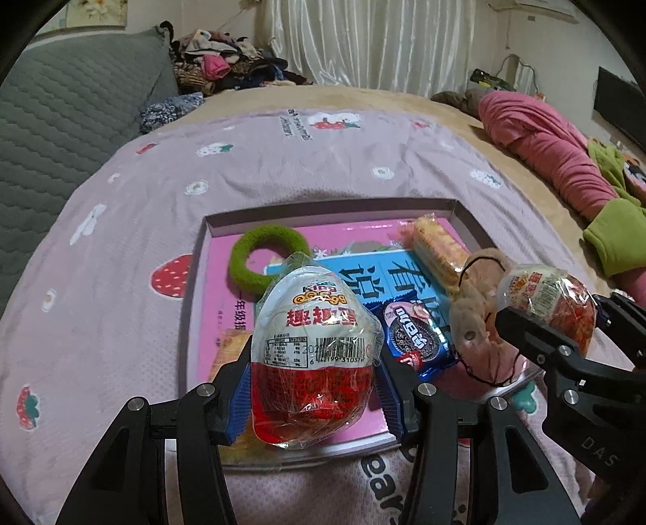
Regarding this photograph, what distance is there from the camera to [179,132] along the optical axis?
503 millimetres

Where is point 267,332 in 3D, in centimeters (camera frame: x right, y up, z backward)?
(-1.9, -2.0, -8.8)

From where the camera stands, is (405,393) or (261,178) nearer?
(405,393)

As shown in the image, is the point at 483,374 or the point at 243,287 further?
the point at 243,287

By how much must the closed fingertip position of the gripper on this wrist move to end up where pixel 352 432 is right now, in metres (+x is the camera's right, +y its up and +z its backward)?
(0.023, -0.071, -0.015)

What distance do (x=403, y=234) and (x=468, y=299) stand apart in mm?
119

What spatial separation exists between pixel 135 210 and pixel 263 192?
20.3 centimetres

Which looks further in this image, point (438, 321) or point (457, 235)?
point (457, 235)

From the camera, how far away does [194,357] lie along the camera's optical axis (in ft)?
0.546

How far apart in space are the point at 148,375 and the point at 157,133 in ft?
2.303

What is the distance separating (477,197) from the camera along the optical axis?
33.1 centimetres

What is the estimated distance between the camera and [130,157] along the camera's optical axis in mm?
415

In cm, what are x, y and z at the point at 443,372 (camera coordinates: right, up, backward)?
(9.8, -7.6, -17.0)

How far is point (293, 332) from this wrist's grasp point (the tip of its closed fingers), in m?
0.051

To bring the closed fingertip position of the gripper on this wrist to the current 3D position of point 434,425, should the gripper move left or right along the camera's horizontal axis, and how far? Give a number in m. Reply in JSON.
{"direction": "right", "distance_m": 0.034}

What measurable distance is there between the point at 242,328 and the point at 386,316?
11.4cm

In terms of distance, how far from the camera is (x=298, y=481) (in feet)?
0.408

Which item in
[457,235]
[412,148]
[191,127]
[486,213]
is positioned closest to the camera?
[457,235]

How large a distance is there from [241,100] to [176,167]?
0.706 m

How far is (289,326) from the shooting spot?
8.5cm

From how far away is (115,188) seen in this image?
32.7 centimetres

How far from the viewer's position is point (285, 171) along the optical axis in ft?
1.091

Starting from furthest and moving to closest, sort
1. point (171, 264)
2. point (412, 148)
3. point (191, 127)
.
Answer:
point (191, 127) → point (412, 148) → point (171, 264)

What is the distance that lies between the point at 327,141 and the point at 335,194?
202 mm

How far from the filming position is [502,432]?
1.92 inches

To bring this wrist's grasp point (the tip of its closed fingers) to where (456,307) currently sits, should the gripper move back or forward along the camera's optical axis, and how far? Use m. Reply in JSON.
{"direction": "forward", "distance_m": 0.041}

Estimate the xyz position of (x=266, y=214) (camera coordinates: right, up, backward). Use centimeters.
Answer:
(-5.6, 6.5, -25.3)
